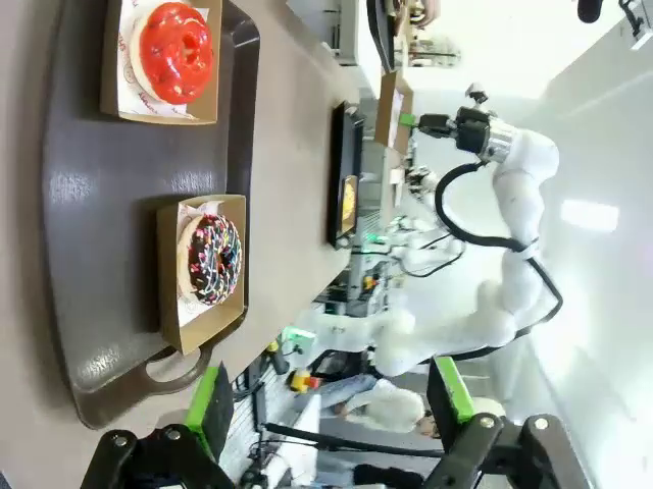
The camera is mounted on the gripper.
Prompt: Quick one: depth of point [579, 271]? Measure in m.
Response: 2.54 metres

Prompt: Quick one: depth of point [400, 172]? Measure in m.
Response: 2.91 metres

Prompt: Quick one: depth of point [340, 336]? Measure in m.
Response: 1.14 metres

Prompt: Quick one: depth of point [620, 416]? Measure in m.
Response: 1.59 metres

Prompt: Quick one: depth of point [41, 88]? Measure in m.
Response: 0.17 metres

